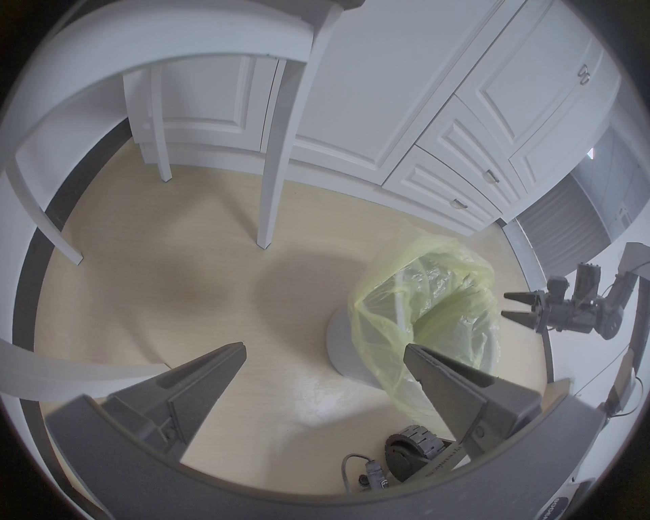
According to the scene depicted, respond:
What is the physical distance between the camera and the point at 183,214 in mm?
349

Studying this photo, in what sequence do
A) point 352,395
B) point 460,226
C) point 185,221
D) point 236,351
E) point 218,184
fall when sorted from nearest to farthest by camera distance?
point 236,351 → point 352,395 → point 185,221 → point 218,184 → point 460,226

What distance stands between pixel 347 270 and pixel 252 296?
239 millimetres

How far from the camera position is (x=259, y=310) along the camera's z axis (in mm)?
327

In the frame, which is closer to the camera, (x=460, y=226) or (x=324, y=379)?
(x=324, y=379)

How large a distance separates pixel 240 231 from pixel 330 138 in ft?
1.094

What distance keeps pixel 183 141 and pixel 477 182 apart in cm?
100.0

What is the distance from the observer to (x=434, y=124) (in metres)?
0.350

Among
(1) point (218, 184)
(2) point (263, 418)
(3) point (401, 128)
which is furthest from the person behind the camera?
(1) point (218, 184)

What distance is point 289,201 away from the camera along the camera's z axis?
0.490 meters

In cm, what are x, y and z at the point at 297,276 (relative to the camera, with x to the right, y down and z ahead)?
(-6.0, 3.5, 39.1)

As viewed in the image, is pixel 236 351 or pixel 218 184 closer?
pixel 236 351

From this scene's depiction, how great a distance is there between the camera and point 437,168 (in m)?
0.483

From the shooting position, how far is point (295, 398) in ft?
0.893

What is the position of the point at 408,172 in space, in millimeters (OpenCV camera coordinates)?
(274, -293, 506)

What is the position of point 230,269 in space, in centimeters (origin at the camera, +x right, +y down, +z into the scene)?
(-19.7, 1.8, 34.0)

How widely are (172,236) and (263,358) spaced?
330 mm

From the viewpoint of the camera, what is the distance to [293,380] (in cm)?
28.8

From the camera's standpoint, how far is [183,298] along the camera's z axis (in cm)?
27.8

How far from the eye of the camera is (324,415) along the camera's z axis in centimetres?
27.1

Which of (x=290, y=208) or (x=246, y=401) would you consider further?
(x=290, y=208)

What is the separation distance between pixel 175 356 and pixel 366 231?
1.888ft

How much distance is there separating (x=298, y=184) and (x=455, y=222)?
79.6cm
